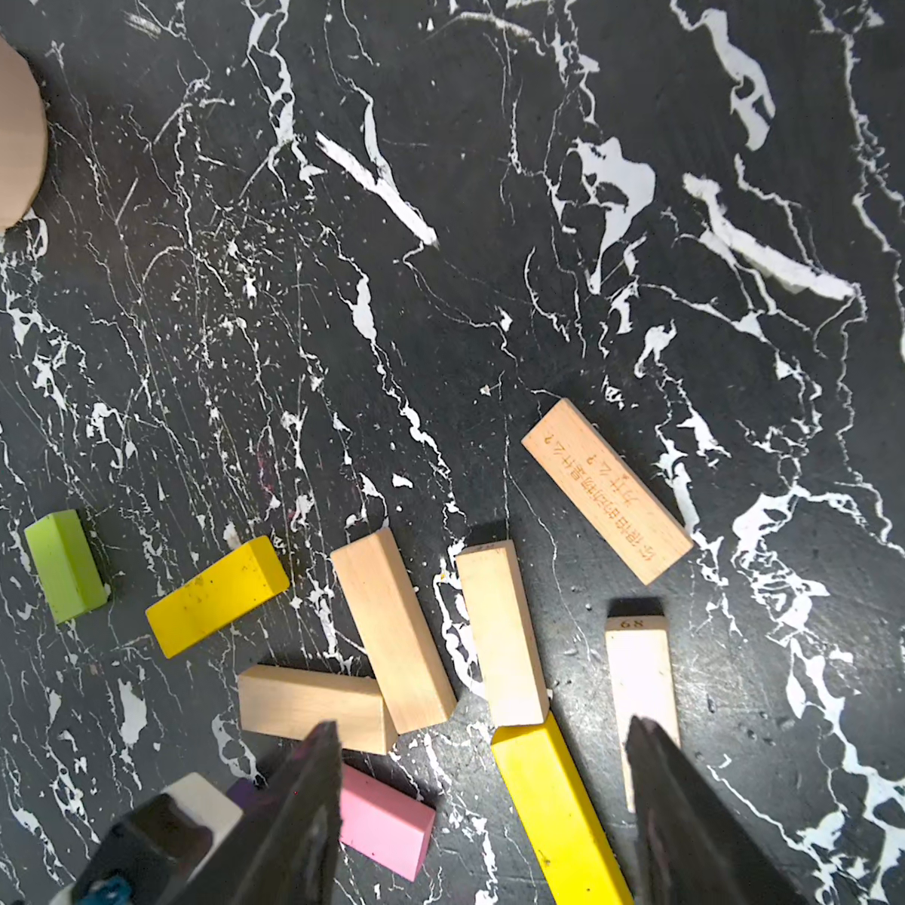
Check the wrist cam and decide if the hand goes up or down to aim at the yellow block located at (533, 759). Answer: down
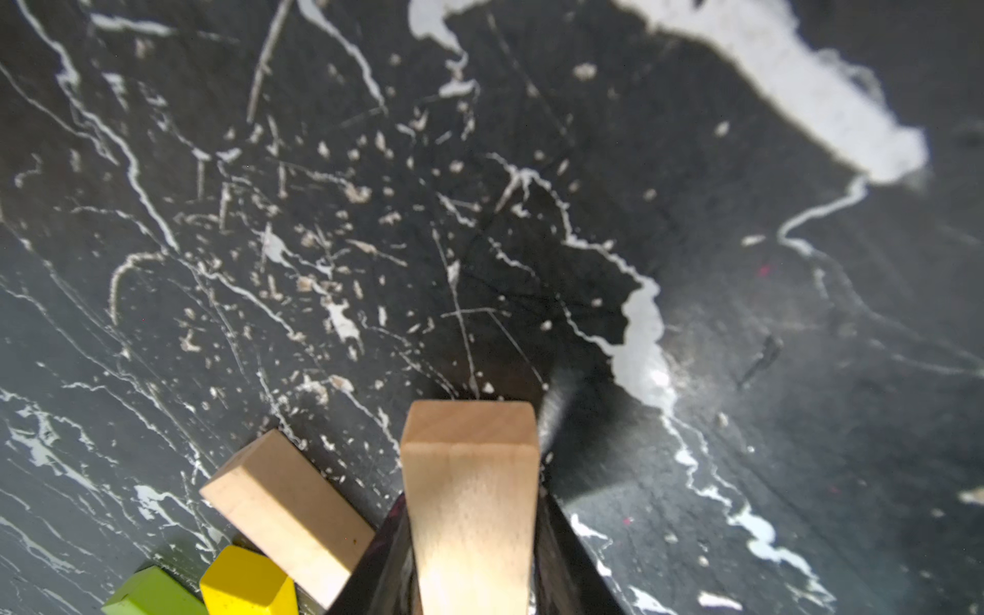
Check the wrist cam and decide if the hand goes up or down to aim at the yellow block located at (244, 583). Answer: down
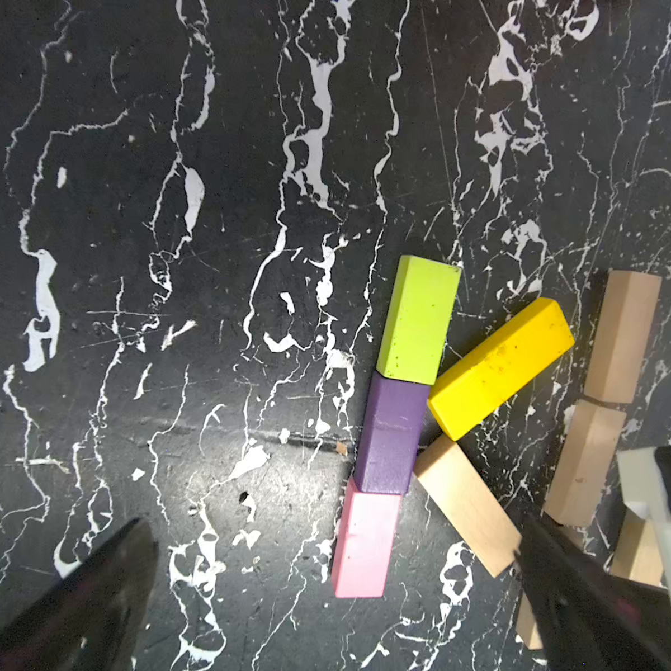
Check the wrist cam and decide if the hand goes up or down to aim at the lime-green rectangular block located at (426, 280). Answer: up
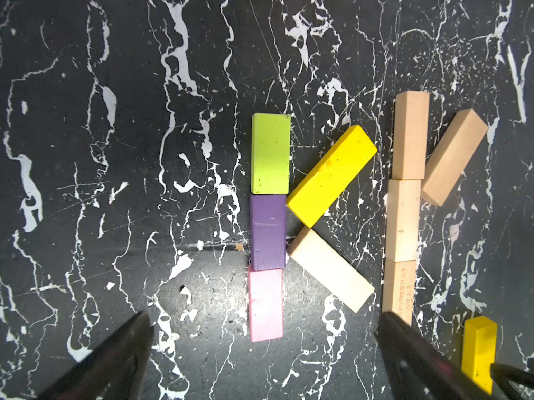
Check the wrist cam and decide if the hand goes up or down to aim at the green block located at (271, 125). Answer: up
